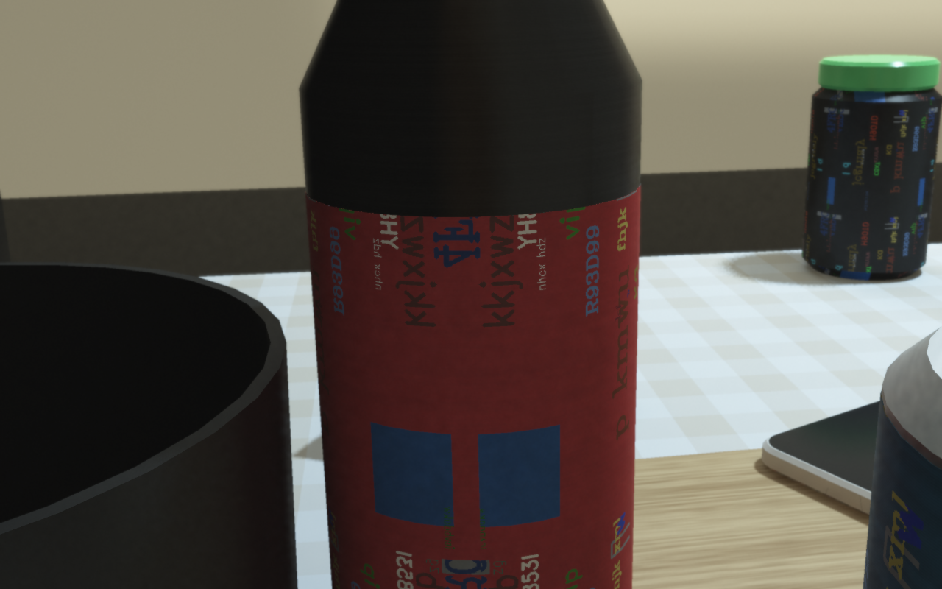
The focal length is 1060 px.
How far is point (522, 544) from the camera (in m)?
0.201
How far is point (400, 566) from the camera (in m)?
0.206
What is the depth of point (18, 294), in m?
0.272
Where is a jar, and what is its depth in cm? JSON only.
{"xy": [871, 166], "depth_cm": 56.4}
